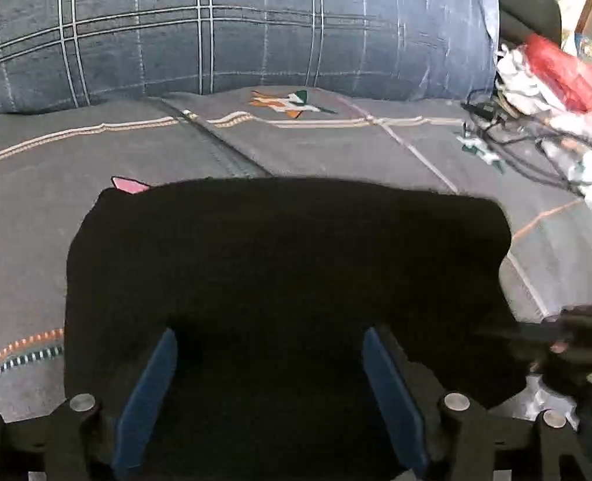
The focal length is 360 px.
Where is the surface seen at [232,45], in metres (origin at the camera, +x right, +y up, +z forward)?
(-0.074, 0.235, 0.386)

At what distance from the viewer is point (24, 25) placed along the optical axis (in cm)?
24.0

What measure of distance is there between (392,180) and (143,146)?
21.2cm

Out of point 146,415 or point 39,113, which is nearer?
point 146,415

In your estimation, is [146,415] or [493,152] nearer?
[146,415]

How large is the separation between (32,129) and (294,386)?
0.327 meters

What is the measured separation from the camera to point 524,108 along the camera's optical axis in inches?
23.95

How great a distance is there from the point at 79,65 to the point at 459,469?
0.429 meters

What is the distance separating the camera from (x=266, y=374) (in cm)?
12.8

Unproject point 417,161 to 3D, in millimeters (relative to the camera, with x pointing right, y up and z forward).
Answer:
(125, 80, 349)

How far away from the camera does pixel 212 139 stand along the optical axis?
28.8 centimetres

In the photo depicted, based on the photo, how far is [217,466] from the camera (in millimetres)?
108

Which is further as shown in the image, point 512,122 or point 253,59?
point 512,122

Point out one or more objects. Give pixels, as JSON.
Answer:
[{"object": "pants", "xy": [287, 264]}]

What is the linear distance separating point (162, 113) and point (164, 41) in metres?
0.105

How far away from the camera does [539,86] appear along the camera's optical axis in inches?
23.35

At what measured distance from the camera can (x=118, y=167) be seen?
0.783 ft

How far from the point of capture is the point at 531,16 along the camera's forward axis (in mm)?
689
